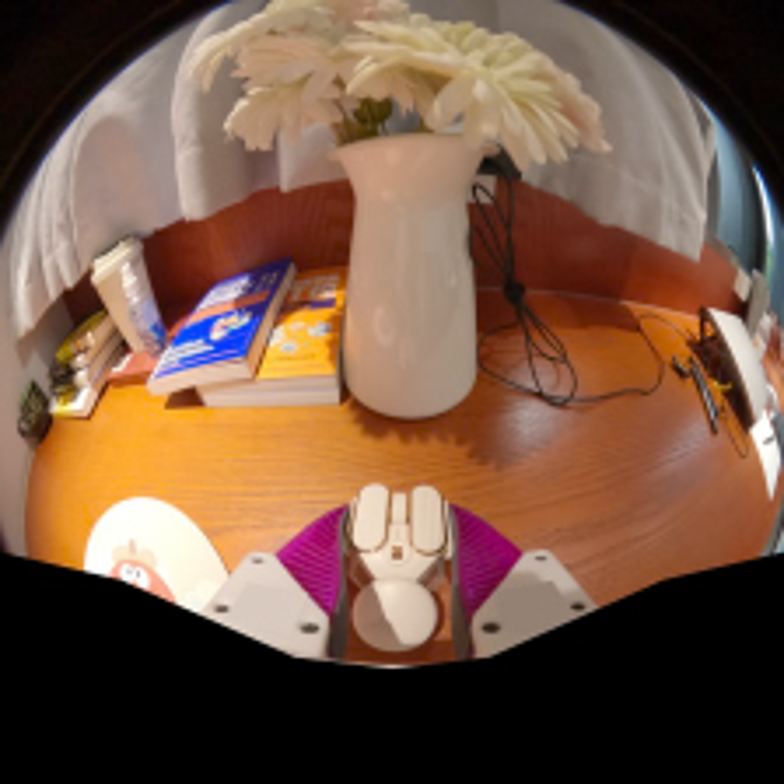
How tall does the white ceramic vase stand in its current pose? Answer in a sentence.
As it sits, the white ceramic vase is 0.213 metres tall.

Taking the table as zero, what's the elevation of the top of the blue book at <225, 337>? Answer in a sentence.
The top of the blue book at <225, 337> is 0.063 metres above the table.

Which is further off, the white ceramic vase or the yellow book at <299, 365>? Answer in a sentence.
Ranking the white ceramic vase and the yellow book at <299, 365> by depth, the farther comes out as the yellow book.

